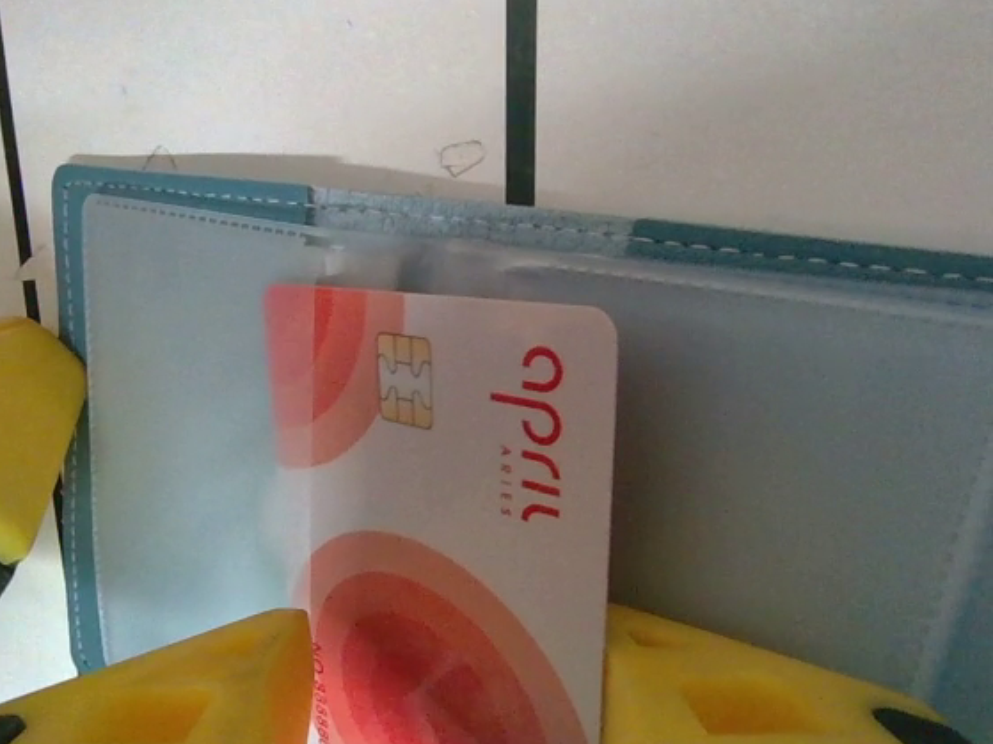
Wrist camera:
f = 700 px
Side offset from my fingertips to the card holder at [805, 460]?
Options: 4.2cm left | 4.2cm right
4.2cm right
